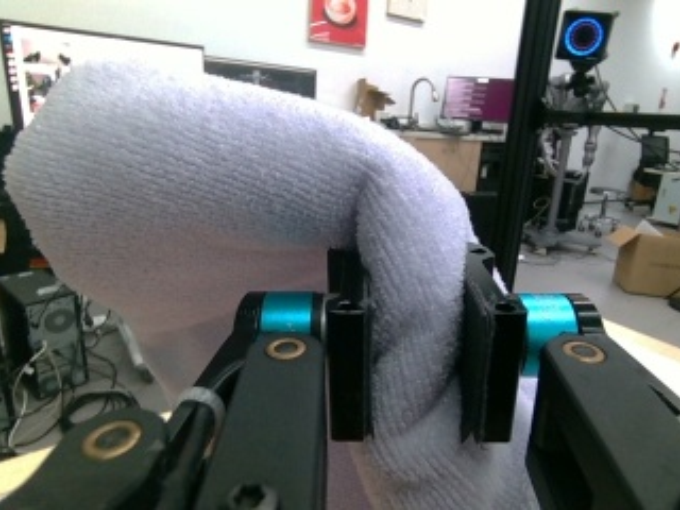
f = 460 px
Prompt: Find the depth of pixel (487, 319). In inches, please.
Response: About 3.0 inches

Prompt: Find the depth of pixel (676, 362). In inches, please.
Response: About 25.5 inches

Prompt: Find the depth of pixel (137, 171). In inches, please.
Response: About 3.5 inches

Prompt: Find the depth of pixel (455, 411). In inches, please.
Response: About 3.4 inches

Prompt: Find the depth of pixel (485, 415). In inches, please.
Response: About 3.1 inches

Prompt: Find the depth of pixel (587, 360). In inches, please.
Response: About 2.6 inches

